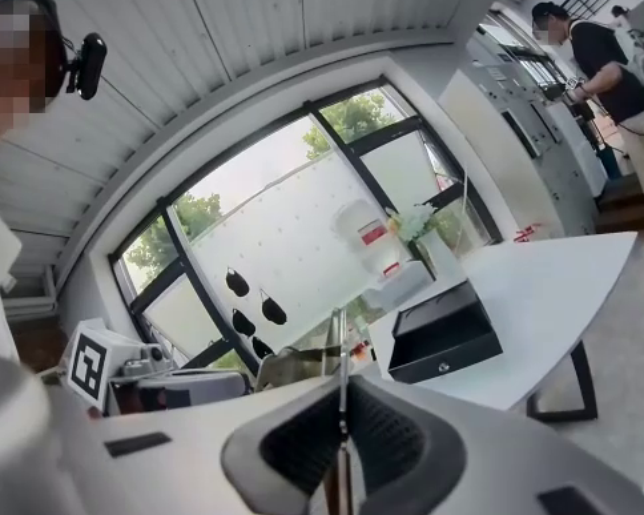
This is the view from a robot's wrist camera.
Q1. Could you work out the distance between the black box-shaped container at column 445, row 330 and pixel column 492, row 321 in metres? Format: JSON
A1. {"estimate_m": 0.12}

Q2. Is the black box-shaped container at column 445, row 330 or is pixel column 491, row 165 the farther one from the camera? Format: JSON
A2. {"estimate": "pixel column 491, row 165"}

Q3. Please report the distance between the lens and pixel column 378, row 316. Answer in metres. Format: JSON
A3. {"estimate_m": 1.66}

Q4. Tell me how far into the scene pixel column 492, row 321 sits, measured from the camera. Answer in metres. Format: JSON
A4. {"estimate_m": 0.36}

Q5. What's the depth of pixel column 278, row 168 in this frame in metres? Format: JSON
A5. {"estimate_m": 1.79}

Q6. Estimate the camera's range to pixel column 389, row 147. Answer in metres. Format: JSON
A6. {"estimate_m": 1.82}

